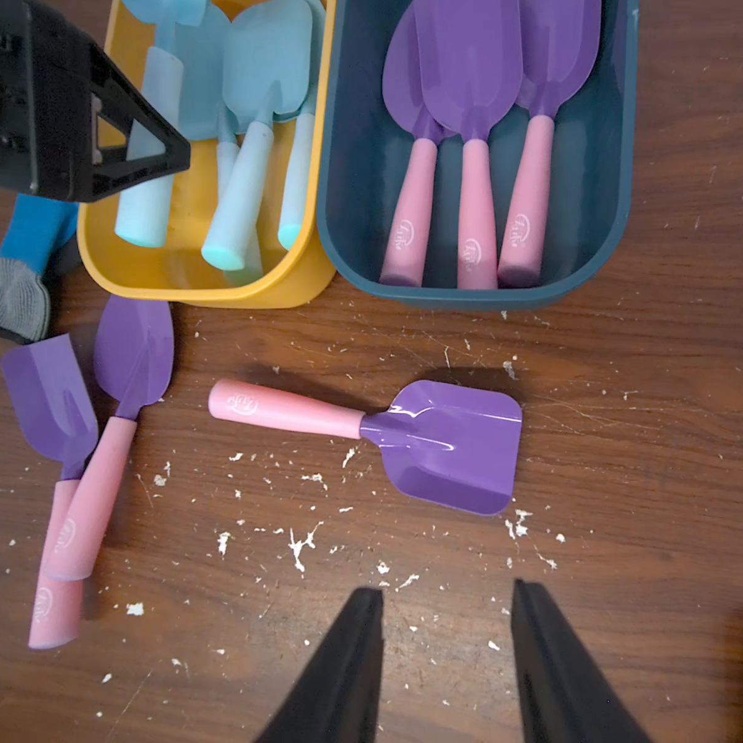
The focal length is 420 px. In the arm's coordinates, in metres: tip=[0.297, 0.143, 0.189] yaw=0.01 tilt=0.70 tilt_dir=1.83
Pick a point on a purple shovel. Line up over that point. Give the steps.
Purple shovel: pixel (444, 434)
Where the gripper would land: (489, 521)
Error right in the image ≈ -0.026 m
Error up in the image ≈ 0.049 m
Image right, in the arm's axes = (cos(yaw), sin(yaw)) = (cos(0.01), sin(0.01)) = (1.000, 0.010)
Image up, in the arm's axes = (-sin(yaw), cos(yaw)) = (-0.010, 1.000)
Move = error right * image right + error up * image up = -0.026 * (1.000, 0.010) + 0.049 * (-0.010, 1.000) = (-0.026, 0.049) m
Goal = tip + move = (0.297, 0.143) + (-0.026, 0.049) = (0.271, 0.192) m
Length of the move = sqrt((-0.026)^2 + 0.049^2) = 0.055 m
Lined up before moving (within 0.02 m)? 0.055 >= 0.02, so no
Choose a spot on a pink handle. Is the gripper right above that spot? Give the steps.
Pink handle: pixel (238, 400)
Where the gripper would land: (489, 521)
Error right in the image ≈ -0.162 m
Error up in the image ≈ 0.070 m
Image right, in the arm's axes = (cos(yaw), sin(yaw)) = (cos(0.01), sin(0.01)) = (1.000, 0.010)
Image up, in the arm's axes = (-sin(yaw), cos(yaw)) = (-0.010, 1.000)
Move = error right * image right + error up * image up = -0.162 * (1.000, 0.010) + 0.070 * (-0.010, 1.000) = (-0.163, 0.068) m
Goal = tip + move = (0.297, 0.143) + (-0.163, 0.068) = (0.134, 0.211) m
Length of the move = sqrt((-0.163)^2 + 0.068^2) = 0.177 m
Lined up (within 0.02 m)? 0.177 >= 0.02, so no
